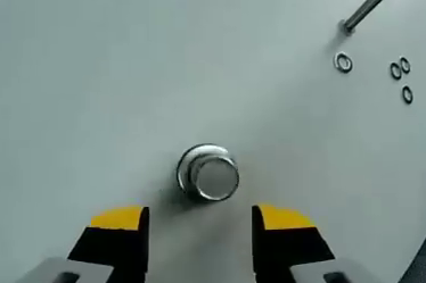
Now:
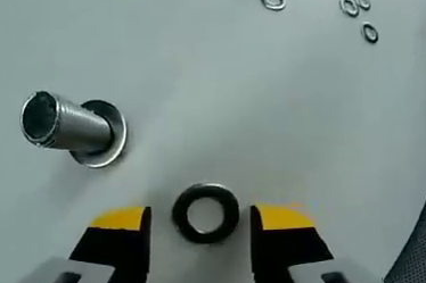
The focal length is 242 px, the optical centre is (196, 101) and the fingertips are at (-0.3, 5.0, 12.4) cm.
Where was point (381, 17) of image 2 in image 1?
[415, 79]
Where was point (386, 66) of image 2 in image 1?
[415, 124]
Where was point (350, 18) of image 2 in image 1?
[394, 80]
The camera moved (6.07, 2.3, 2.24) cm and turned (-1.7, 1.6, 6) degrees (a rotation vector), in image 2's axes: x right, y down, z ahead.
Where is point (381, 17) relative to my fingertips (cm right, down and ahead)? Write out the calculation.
Match in image 1: (415, 79)
Lens distortion: too large to triangulate
Depth ≈ 16.4 cm
Right of the camera ≈ 17.0 cm
Down from the camera ≈ -7.7 cm
From the fingertips = (right, down, depth) - fingertips = (17.0, -7.7, 16.4) - (-0.3, 5.0, 12.4) = (17.3, -12.7, 4.0) cm
If I closed now, would that point be between the fingertips? no
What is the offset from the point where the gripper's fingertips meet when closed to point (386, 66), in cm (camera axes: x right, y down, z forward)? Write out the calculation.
Match in image 1: (415, 124)
Lens distortion: too large to triangulate
Depth ≈ 15.2 cm
Right of the camera ≈ 15.7 cm
Down from the camera ≈ -2.9 cm
From the fingertips = (right, down, depth) - fingertips = (15.7, -2.9, 15.2) - (-0.3, 5.0, 12.4) = (16.0, -7.9, 2.8) cm
If I closed now, would that point be between the fingertips? no
